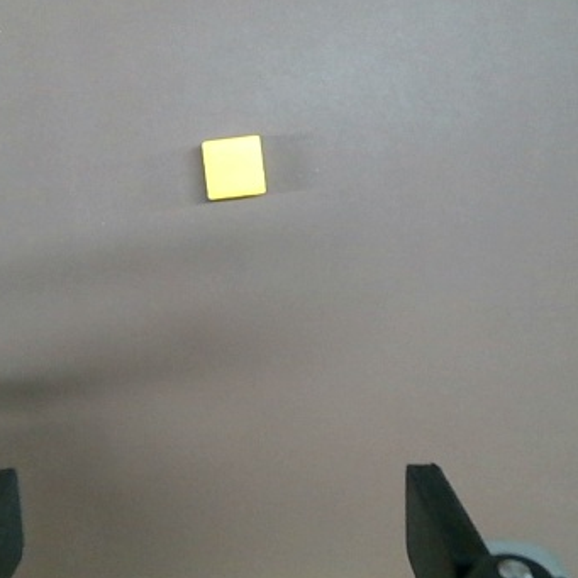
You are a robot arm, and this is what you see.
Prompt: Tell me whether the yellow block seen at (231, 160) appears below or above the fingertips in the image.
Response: above

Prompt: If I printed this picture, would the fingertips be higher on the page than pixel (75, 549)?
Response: yes

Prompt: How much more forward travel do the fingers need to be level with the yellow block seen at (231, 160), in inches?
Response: 16.6 inches

